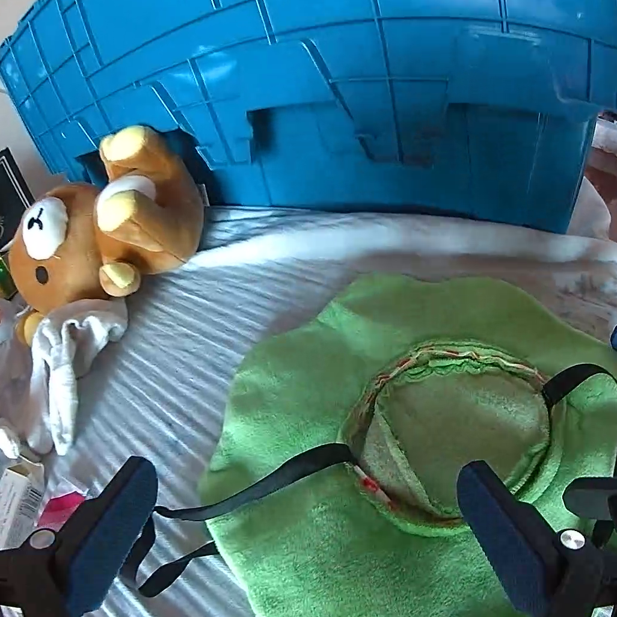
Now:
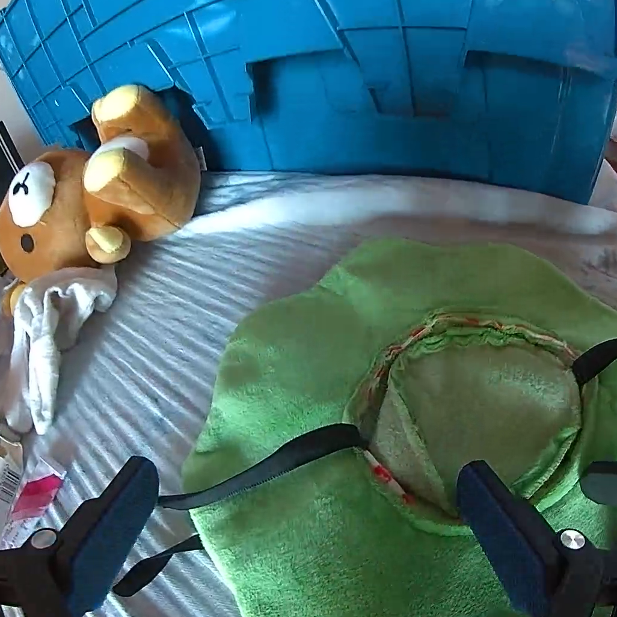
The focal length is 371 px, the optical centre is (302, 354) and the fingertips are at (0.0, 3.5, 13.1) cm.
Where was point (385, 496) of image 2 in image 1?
[373, 504]
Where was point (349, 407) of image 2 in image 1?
[342, 429]
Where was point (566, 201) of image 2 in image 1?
[545, 232]
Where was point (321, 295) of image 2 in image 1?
[319, 329]
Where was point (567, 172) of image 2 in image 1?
[545, 206]
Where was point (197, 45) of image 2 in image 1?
[200, 91]
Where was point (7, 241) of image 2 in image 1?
[21, 272]
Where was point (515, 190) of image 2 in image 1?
[496, 224]
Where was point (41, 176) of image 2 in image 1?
[54, 212]
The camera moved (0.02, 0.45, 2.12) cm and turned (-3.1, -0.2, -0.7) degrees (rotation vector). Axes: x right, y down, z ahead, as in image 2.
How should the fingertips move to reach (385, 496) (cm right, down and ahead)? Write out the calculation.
Same point in image 1: (373, 504)
Lens distortion: small
Without the rotation = (373, 504) rotated by (3.1, 0.2, 0.7) degrees = (371, 482)
Shift in x = 371 - 385 = -14 px
Pixels from centre = 371 - 302 = 69 px
Depth = (focal length × move right - pixels from centre × move ahead) / shift = (371 × 0.02 - 69 × 2.12) / (-14) = (7.42 - 146.28) / (-14) = -138.86 / (-14) = 9.9 cm
Right of the camera ≈ 2.4 cm
Down from the camera ≈ 4.1 cm
From the fingertips = (right, down, depth) - fingertips = (2.4, 4.1, 9.9) - (0.0, 3.5, 13.1) = (2.4, 0.6, -3.2) cm
Between the fingers? maybe
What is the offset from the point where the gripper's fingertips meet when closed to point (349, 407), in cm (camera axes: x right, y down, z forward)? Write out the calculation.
Same point in image 1: (342, 429)
Lens distortion: small
Without the rotation = (342, 429) rotated by (3.1, 0.2, 0.7) degrees = (342, 409)
Shift in x = 342 - 349 = -7 px, too small to triangulate
Depth ≈ 12.8 cm
Right of the camera = (x - centre x) × depth / focal length = (349 - 302) × 12.8 / 371 = 1.6 cm
Down from the camera = (y - centre y) × depth / focal length = (407 - 354) × 12.8 / 371 = 1.8 cm
From the fingertips = (right, down, depth) - fingertips = (1.6, 1.8, 12.8) - (0.0, 3.5, 13.1) = (1.6, -1.7, -0.3) cm
Between the fingers? maybe
